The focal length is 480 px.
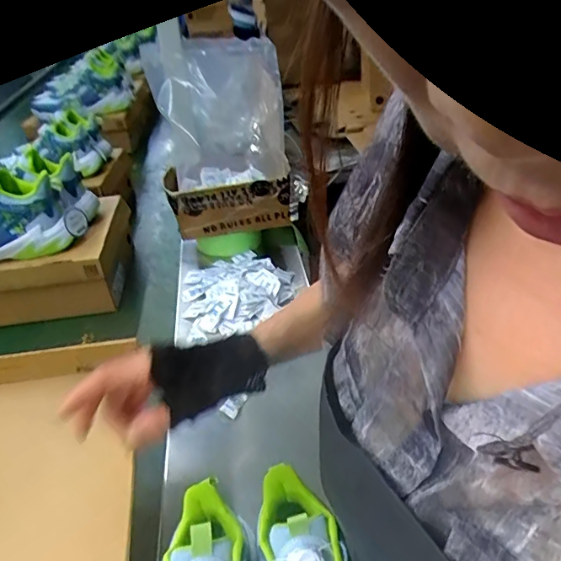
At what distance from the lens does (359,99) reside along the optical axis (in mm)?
1548

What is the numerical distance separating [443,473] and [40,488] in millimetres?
568

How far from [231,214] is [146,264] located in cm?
25.2

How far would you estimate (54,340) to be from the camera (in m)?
0.901

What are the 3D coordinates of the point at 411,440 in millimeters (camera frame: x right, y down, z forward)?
(61, 74, 223)

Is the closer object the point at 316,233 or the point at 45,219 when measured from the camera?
the point at 45,219

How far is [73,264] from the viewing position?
0.840m

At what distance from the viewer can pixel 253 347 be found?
0.403 m

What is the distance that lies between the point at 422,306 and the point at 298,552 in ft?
0.870

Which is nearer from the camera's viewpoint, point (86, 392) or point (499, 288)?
point (499, 288)

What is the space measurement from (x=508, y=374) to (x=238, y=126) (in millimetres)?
861

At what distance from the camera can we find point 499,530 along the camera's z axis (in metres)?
0.181

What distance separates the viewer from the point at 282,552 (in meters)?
0.378

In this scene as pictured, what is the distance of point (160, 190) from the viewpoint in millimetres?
1506

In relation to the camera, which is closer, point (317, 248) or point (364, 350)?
point (364, 350)

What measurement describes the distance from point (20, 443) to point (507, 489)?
1.901 ft

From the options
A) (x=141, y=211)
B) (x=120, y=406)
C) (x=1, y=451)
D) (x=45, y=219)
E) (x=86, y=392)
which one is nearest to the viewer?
(x=86, y=392)

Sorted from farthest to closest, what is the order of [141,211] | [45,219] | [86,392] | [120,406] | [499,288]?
1. [141,211]
2. [45,219]
3. [120,406]
4. [86,392]
5. [499,288]

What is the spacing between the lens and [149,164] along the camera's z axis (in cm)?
165.2

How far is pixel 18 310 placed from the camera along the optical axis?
89.1cm

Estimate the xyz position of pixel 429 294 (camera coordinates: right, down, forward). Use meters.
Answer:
(0.063, 0.006, 0.203)

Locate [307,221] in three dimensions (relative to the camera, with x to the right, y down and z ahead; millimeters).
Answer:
(72, -155, 1276)

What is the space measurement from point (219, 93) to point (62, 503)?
2.395 ft
